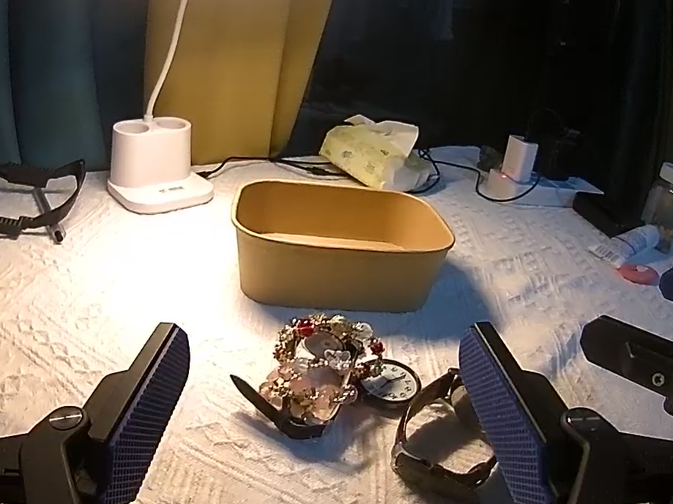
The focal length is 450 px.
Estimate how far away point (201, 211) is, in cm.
44.1
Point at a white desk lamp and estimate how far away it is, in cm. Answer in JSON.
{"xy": [152, 179], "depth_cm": 45.0}
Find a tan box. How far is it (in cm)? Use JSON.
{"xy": [348, 261], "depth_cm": 29.7}
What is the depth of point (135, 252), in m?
0.346
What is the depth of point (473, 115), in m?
0.868
